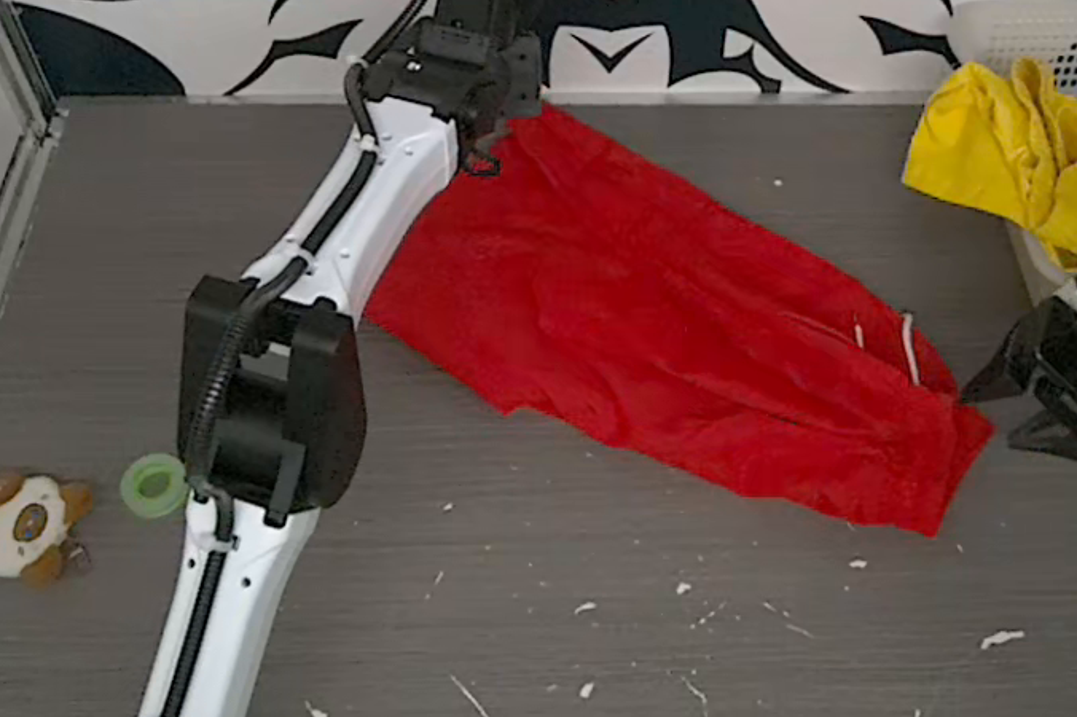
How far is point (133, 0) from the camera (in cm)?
118.4
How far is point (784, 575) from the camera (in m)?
0.915
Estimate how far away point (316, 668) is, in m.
0.877
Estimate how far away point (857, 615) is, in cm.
90.7
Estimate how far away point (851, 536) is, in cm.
94.3
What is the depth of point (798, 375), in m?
0.973
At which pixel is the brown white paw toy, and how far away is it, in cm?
(29, 525), 91.2 cm
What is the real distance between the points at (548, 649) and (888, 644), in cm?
25.2
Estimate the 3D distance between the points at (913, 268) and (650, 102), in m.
0.329
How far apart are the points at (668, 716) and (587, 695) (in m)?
0.059
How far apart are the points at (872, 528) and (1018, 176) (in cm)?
32.6
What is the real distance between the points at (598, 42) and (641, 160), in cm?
13.8
